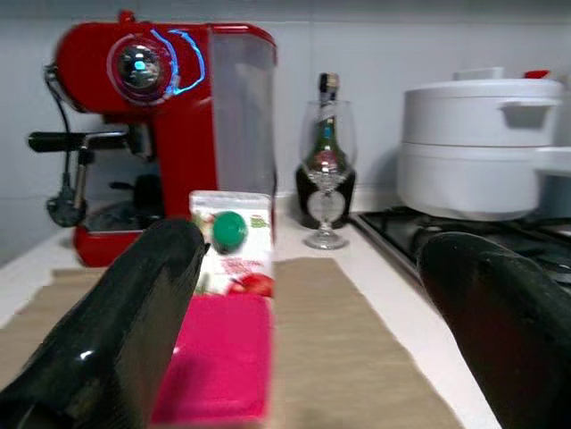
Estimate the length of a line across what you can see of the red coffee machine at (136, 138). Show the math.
Actual span ~ 32.0 cm
Edges: (28, 138), (272, 138)
Span in the image = 272 - 28 = 244 px
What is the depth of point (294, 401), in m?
0.23
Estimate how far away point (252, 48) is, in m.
0.41
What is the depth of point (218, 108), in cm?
41.3
